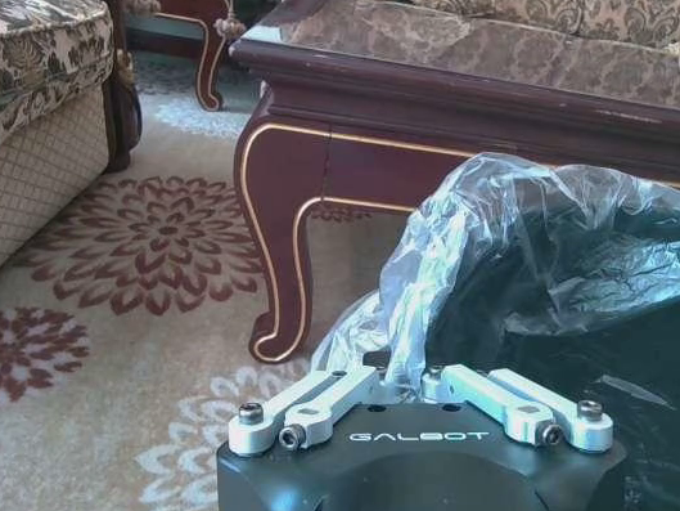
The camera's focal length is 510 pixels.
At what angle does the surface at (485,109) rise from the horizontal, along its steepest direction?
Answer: 52°
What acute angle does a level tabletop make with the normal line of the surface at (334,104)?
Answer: 11°
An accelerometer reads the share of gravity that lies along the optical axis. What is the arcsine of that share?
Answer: 32°
